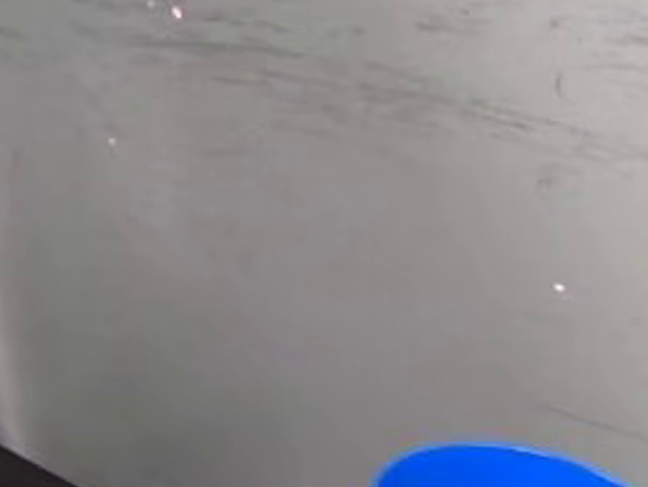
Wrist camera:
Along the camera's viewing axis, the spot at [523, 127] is 619 mm out.
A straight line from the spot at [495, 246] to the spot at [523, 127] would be 82 mm long.
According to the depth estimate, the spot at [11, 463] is 523 mm from the camera.
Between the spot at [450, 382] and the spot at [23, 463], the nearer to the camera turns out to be the spot at [23, 463].
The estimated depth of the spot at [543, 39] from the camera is 594 mm.
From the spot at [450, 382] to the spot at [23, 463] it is 318 mm.
